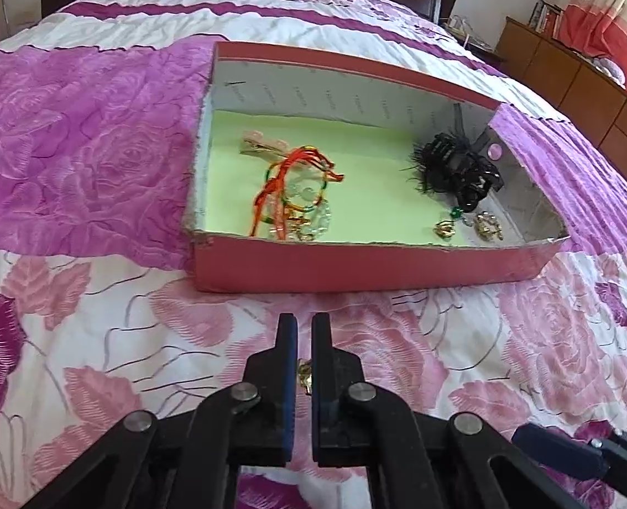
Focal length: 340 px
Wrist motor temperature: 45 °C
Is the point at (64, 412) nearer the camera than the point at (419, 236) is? yes
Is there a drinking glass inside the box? No, there is not.
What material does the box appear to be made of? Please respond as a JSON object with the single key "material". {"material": "cardboard"}
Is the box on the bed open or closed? The box is open at the top.
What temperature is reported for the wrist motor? The wrist motor temperature is reported as 45 °C.
